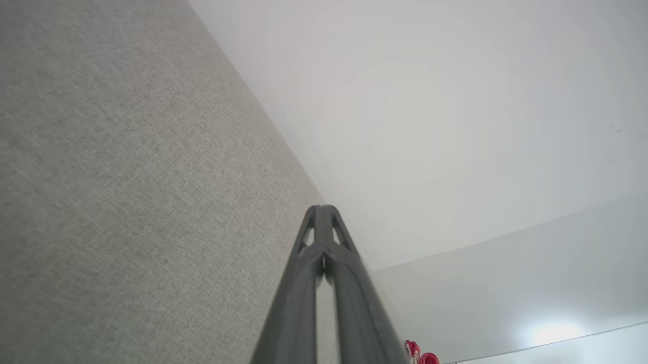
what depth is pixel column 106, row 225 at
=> Estimated at 0.142 m.
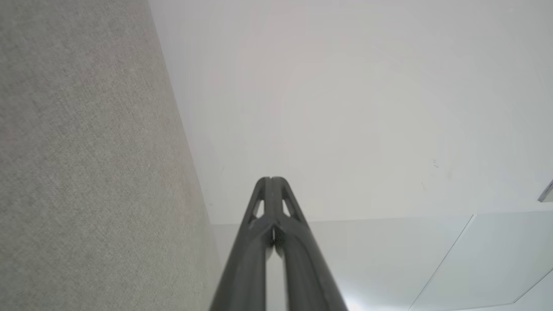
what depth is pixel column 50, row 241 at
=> Estimated at 0.159 m.
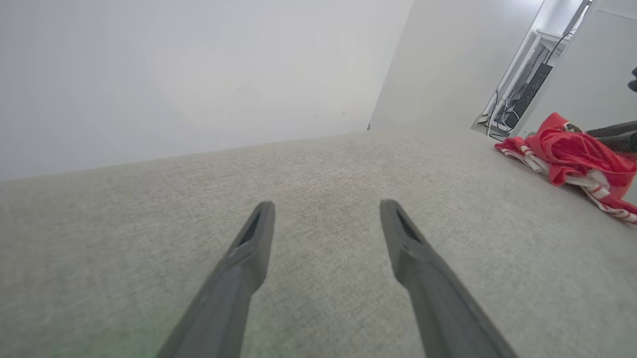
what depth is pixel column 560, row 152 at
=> Estimated at 0.358 m.
